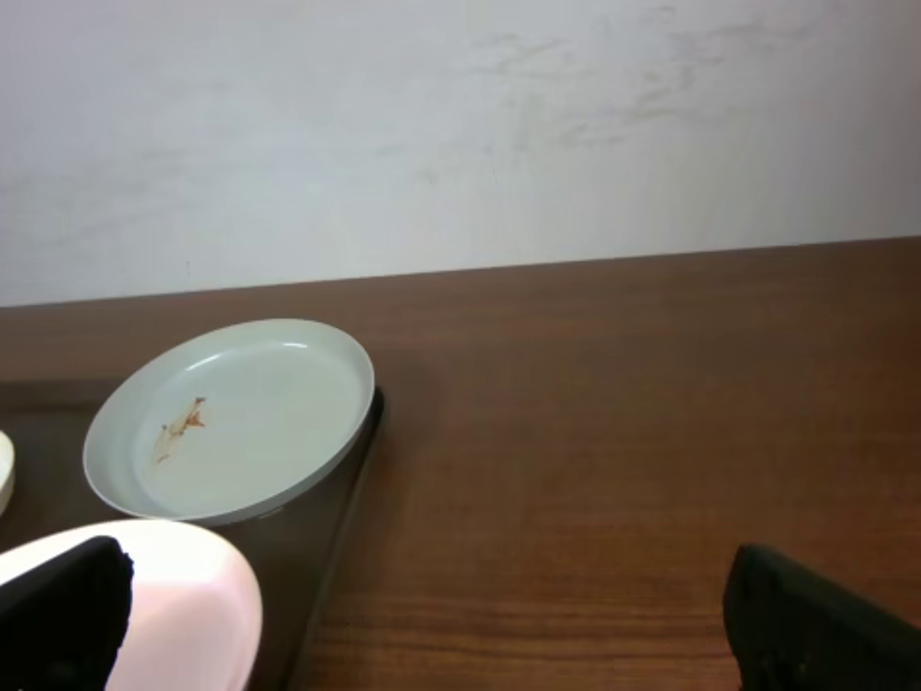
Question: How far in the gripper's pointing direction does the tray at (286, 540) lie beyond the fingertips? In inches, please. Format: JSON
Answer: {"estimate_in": 7.4}

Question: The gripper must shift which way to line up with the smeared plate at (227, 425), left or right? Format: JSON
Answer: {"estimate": "left"}

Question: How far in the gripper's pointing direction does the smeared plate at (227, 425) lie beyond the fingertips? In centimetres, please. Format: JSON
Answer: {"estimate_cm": 28.7}

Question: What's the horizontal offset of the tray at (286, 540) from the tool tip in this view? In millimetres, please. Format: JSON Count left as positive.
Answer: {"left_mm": 75}

